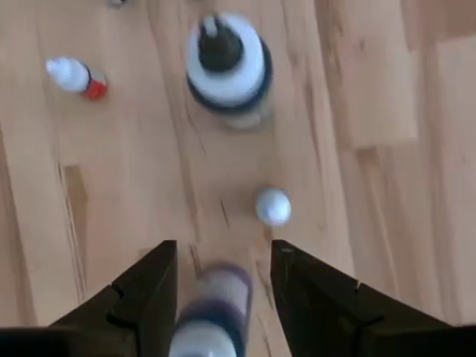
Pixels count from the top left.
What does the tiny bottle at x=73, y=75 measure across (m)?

about 0.019 m

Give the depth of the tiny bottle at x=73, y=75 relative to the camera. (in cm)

about 19.3 cm

